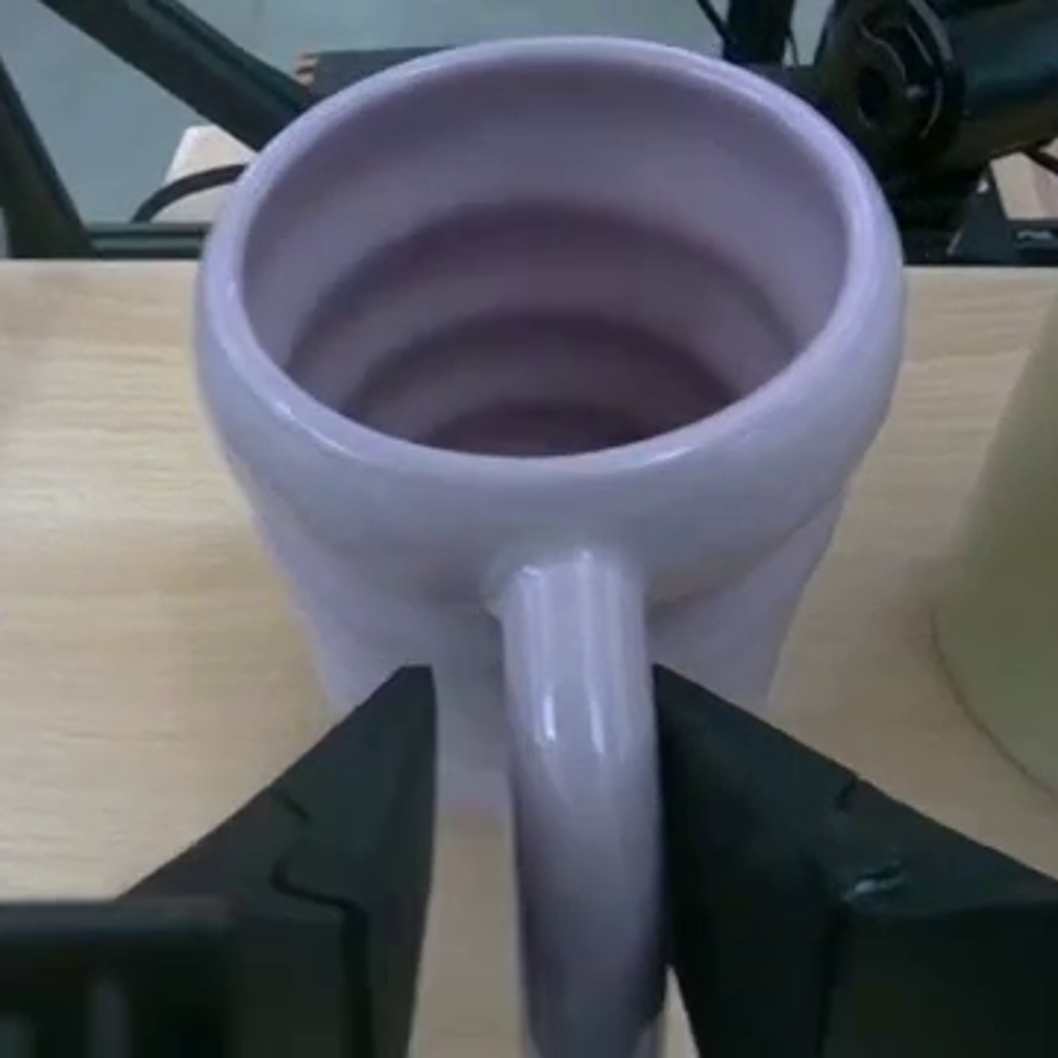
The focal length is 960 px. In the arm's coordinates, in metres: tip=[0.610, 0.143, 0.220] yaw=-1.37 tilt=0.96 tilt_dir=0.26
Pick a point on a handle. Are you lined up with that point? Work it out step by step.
Handle: pixel (571, 601)
Spot straight below the gripper: (528, 695)
Gap right in the image: about 0.004 m
Gap up in the image: about -0.001 m
Image right, in the arm's axes = (cos(yaw), sin(yaw)) = (cos(-1.37), sin(-1.37)) = (0.199, -0.980)
Image up, in the arm's axes = (-sin(yaw), cos(yaw)) = (0.980, 0.199)
Move = gap right * image right + gap up * image up = 0.004 * (0.199, -0.980) + (-0.001) * (0.980, 0.199) = (0.000, -0.004) m
Target = tip + move = (0.610, 0.143) + (0.000, -0.004) = (0.610, 0.139) m
Distance to move = sqrt(0.000^2 + (-0.004)^2) = 0.004 m
Lined up (within 0.02 m)? 0.004 < 0.02, so yes
